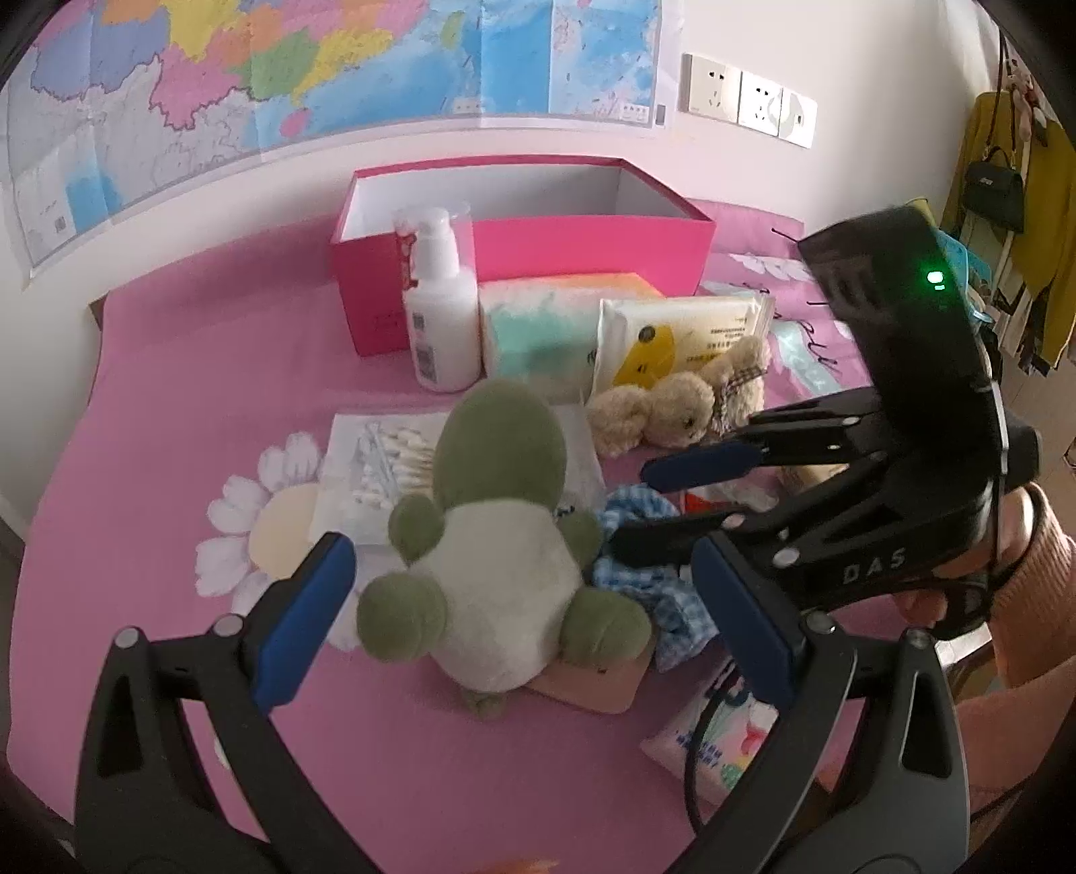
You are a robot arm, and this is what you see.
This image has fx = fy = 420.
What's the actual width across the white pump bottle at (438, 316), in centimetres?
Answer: About 4.4 centimetres.
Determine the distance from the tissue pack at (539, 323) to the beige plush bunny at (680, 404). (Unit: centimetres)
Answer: About 8.8 centimetres.
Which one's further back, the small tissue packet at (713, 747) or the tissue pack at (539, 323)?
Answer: The tissue pack.
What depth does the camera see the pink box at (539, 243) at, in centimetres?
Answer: About 26.0 centimetres.
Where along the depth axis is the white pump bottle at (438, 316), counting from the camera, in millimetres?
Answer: About 232 millimetres.
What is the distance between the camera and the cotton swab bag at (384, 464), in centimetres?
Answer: About 21.3 centimetres.
